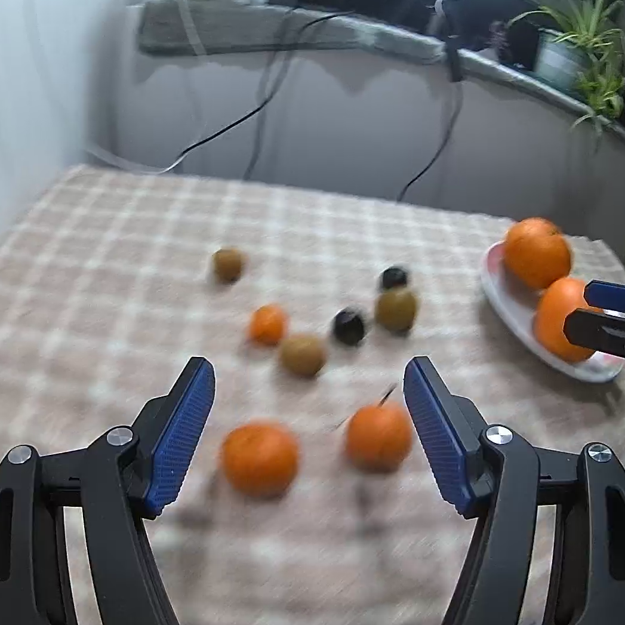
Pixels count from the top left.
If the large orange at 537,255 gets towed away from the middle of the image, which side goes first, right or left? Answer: Right
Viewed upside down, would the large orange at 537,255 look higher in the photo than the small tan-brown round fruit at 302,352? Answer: No
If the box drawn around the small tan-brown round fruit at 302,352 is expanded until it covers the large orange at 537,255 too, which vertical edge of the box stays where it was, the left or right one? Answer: Left
